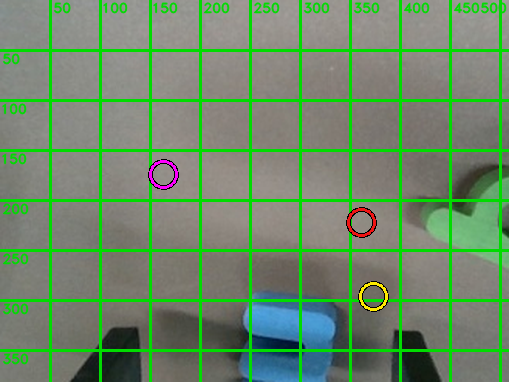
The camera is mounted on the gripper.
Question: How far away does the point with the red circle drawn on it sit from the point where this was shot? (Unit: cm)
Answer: 15.5 centimeters.

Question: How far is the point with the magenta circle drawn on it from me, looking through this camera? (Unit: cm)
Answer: 15.8 centimeters.

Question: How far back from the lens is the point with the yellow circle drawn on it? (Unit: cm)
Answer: 16.1 centimeters.

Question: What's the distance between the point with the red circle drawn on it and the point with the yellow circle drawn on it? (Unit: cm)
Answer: 2.2 centimeters.

